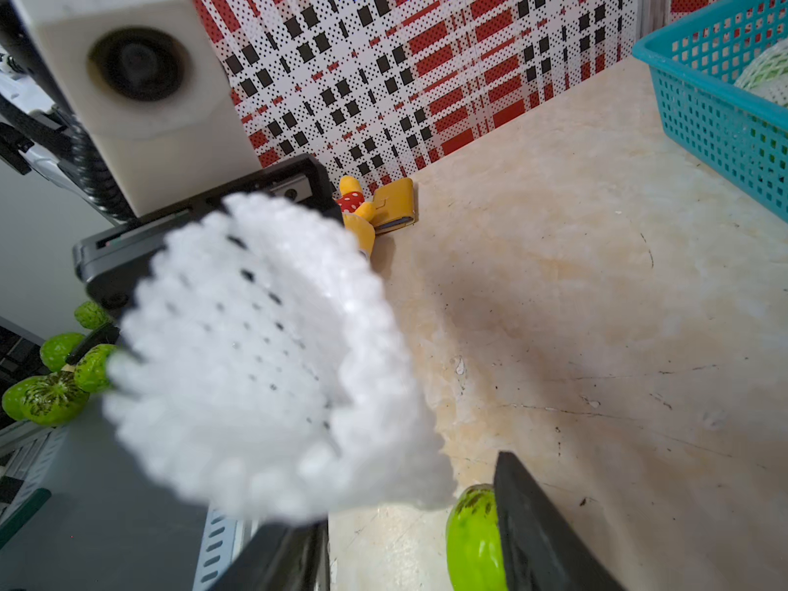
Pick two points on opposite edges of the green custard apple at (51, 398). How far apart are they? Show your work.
Physical size: about 7.7 cm
Edge pixels: (38, 381), (69, 420)
Size in the image = sqrt((69 - 38)^2 + (420 - 381)^2) = 50 px
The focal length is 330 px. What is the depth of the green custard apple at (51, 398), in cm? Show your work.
Distance from the camera = focal length * physical size / size in the image = 330 * 7.7 / 50 = 50.8 cm
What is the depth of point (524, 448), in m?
0.266
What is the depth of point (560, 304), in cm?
33.5
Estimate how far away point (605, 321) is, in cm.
30.5
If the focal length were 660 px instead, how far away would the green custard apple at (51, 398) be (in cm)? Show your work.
Distance from the camera = focal length * physical size / size in the image = 660 * 7.7 / 50 = 101.6 cm
